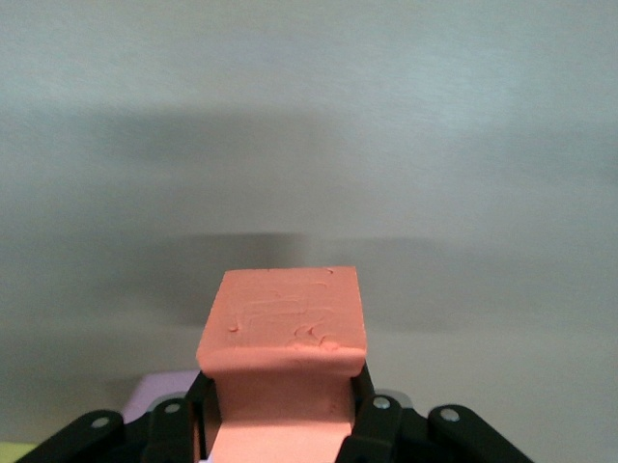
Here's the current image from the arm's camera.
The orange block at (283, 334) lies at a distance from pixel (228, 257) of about 142 millimeters.
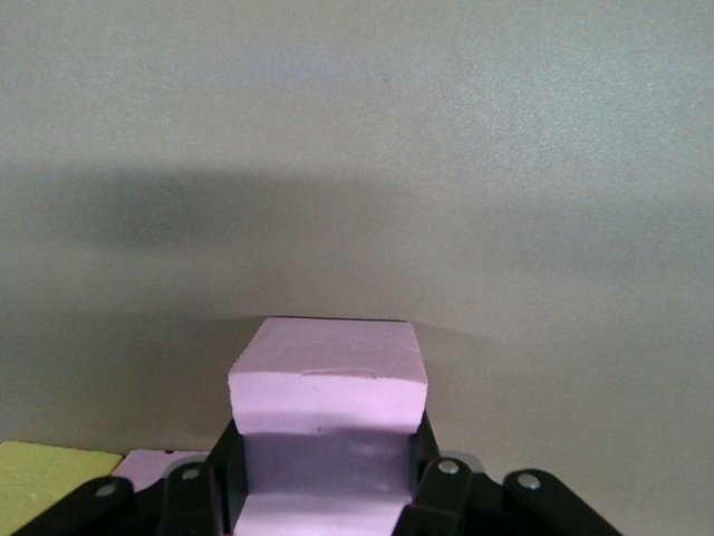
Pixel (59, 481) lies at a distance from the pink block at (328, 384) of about 153 millimeters.
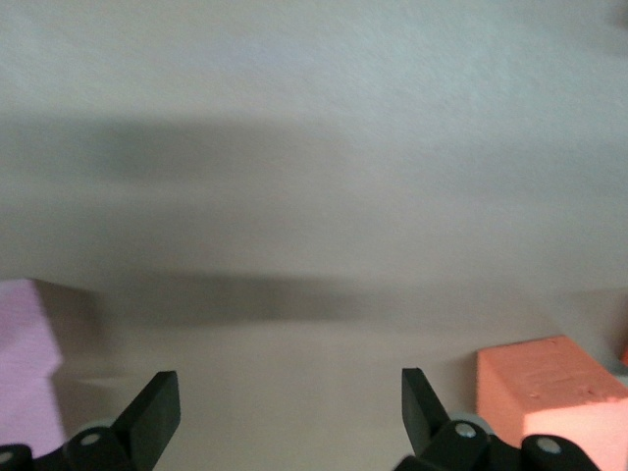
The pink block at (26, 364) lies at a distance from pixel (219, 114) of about 172 millimeters.
